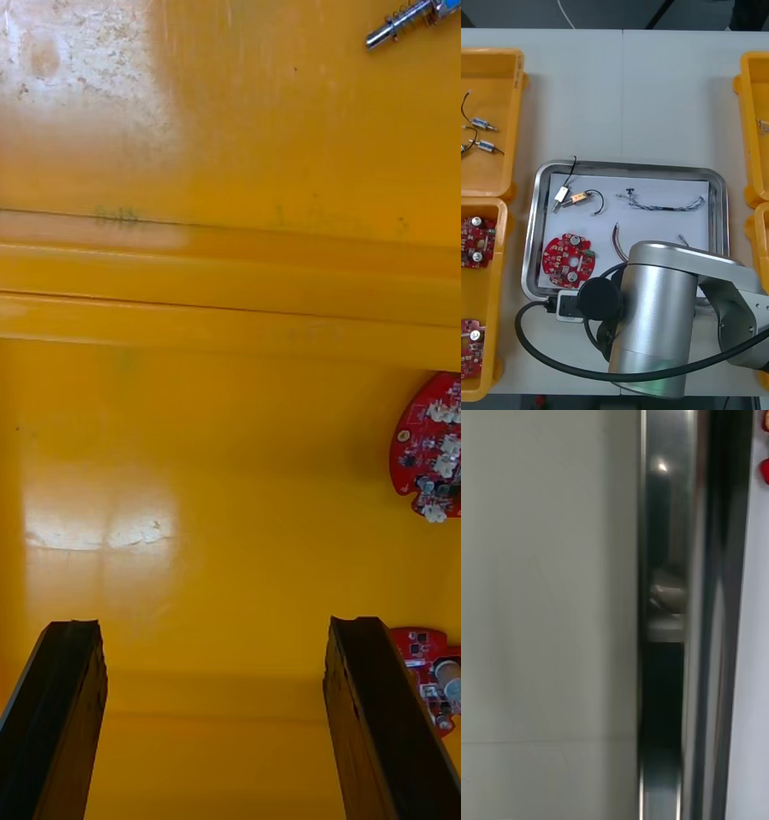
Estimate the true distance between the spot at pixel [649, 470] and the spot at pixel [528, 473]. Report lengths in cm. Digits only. 4
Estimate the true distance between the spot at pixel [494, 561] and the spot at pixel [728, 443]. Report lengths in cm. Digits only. 7
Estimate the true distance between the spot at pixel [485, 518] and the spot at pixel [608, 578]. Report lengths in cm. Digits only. 4
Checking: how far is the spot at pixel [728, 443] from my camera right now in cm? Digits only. 10
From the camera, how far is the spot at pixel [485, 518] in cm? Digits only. 12
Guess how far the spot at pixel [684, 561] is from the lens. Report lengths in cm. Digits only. 9
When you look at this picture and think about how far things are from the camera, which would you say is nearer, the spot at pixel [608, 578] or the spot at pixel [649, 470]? spot at pixel [649, 470]
